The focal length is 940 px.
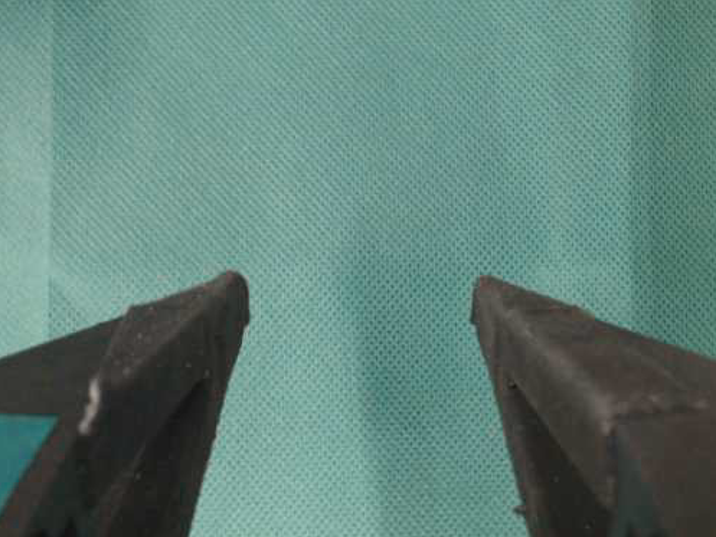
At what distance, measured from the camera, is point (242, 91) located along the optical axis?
21.1cm

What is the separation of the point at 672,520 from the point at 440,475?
128 mm

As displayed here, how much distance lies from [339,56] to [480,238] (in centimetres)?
5.2

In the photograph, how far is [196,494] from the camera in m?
0.129

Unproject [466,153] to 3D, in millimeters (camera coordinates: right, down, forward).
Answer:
(24, -26, 210)

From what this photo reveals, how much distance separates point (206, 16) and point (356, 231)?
0.059 m

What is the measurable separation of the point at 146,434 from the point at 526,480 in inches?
2.09

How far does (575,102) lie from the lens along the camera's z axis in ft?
0.691

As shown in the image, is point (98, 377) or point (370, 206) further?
point (370, 206)

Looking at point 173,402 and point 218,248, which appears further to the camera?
point 218,248

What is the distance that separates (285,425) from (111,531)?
0.294ft

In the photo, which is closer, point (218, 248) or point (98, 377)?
point (98, 377)

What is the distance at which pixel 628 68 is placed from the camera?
211 mm

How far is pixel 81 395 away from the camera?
94 mm

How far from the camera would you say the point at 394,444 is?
204mm

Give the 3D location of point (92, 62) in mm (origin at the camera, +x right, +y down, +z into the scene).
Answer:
(-59, -46, 211)

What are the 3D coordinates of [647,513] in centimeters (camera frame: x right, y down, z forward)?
(2.6, 2.2, 8.4)

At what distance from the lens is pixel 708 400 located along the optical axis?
0.302 feet

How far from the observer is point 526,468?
0.127 m

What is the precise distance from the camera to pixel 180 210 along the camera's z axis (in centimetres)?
20.8

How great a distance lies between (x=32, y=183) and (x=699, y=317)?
0.495ft
